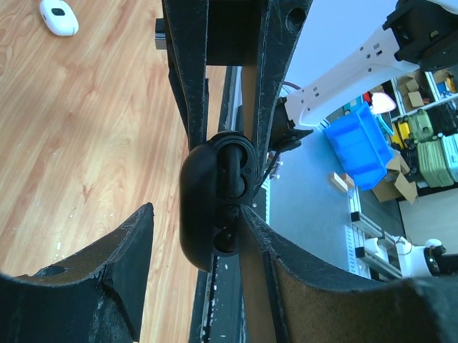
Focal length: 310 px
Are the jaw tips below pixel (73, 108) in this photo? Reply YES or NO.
YES.
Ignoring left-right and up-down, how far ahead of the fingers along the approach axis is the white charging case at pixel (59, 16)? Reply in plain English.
The approach-axis offset between the TCP and the white charging case at pixel (59, 16) is 370 mm.
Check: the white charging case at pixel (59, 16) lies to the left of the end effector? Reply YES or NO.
YES
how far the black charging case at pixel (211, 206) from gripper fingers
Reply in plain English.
The black charging case at pixel (211, 206) is located 15 mm from the end effector's fingertips.
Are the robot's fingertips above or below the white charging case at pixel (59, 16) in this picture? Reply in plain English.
In the picture, the robot's fingertips are below the white charging case at pixel (59, 16).
